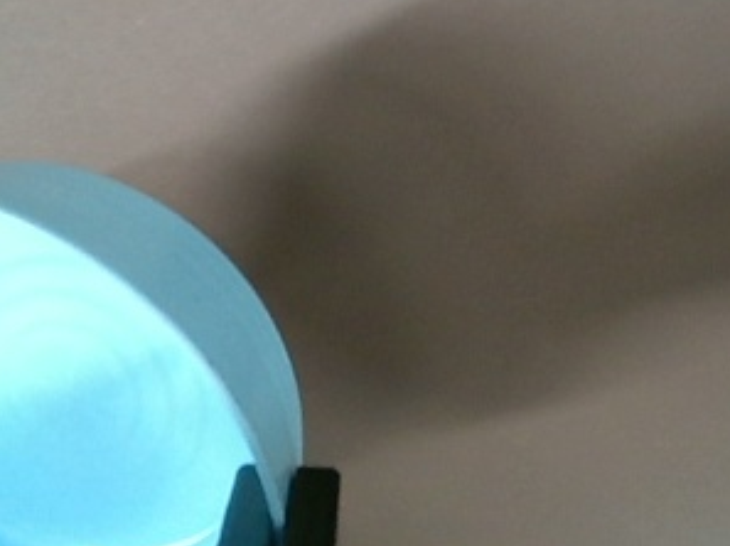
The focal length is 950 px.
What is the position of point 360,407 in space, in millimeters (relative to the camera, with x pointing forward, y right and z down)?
(312, -2, 42)

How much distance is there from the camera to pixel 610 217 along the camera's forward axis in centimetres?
25.7

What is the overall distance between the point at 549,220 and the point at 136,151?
0.418 feet

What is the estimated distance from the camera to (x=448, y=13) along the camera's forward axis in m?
0.24

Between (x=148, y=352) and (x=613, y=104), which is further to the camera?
(x=613, y=104)

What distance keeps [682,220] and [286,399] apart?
0.443 ft

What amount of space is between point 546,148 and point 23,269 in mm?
137

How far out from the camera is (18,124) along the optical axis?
0.30 m

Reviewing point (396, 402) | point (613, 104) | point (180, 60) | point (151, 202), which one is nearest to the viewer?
point (151, 202)

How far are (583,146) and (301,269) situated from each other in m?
0.10

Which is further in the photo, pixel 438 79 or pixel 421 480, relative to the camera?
pixel 421 480

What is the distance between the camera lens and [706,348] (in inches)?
10.49

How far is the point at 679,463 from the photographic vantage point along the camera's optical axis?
286 mm

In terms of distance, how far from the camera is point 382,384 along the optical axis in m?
0.31

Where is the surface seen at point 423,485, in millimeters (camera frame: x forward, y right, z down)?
(319, 19, 69)

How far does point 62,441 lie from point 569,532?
0.567ft

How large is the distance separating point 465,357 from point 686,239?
0.07m

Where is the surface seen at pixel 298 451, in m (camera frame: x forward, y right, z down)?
(0.167, -0.011, 0.030)

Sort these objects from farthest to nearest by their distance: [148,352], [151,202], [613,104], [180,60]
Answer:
[180,60]
[613,104]
[148,352]
[151,202]

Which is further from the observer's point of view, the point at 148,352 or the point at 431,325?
the point at 431,325

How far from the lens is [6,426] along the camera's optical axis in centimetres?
20.4

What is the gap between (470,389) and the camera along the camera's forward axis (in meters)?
0.30

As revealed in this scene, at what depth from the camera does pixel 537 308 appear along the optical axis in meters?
0.28
